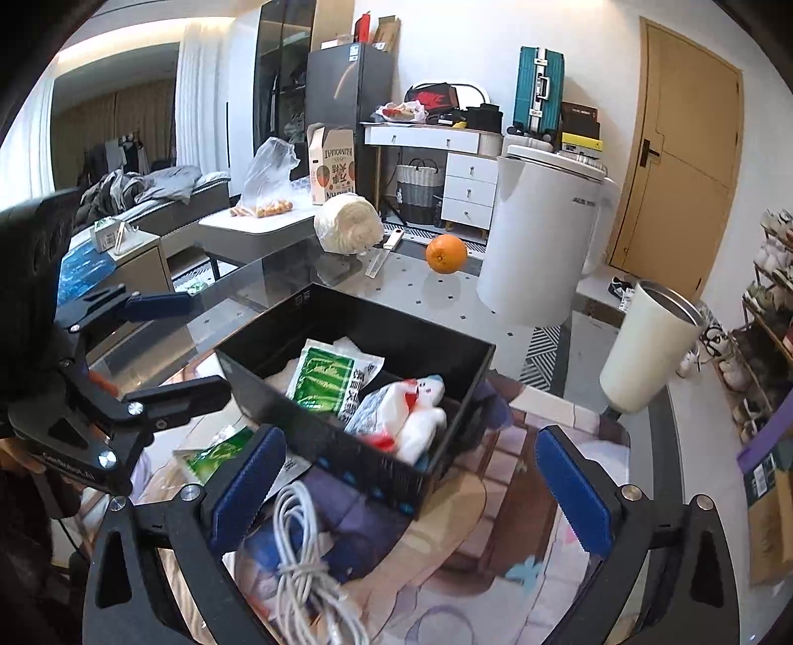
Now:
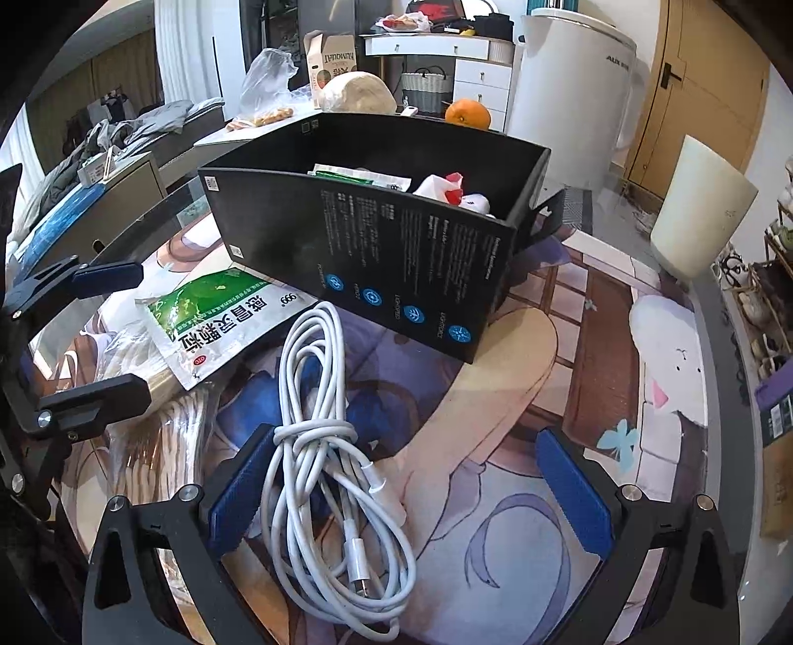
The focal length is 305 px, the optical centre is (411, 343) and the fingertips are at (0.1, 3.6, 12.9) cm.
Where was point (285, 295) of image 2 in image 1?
[288, 461]
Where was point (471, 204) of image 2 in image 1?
[427, 393]
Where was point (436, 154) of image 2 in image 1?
[407, 339]
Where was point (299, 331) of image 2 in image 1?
[283, 497]
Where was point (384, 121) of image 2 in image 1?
[365, 305]
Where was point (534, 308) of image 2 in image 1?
[471, 475]
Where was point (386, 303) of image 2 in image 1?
[358, 483]
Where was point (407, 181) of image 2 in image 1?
[380, 360]
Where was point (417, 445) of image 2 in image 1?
[375, 574]
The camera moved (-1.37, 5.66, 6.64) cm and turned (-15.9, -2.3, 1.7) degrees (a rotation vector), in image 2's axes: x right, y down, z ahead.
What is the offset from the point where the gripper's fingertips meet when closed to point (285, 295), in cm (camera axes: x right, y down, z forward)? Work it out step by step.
Same point in image 1: (288, 461)
Lens distortion: too large to triangulate
Depth ≈ 15.1 cm
Right of the camera ≈ -6.7 cm
Down from the camera ≈ -2.5 cm
Offset = (right, down, depth) - fingertips = (-6.7, -2.5, 15.1) - (0.1, 3.6, 12.9) = (-6.8, -6.1, 2.2) cm
Between the fingers? no
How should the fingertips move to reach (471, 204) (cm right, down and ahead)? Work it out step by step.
Same point in image 1: (427, 393)
Lens distortion: too large to triangulate
Depth ≈ 16.9 cm
Right of the camera ≈ 3.6 cm
Down from the camera ≈ -8.4 cm
Offset = (right, down, depth) - fingertips = (3.6, -8.4, 16.9) - (0.1, 3.6, 12.9) = (3.5, -12.0, 4.0) cm
Between the fingers? no
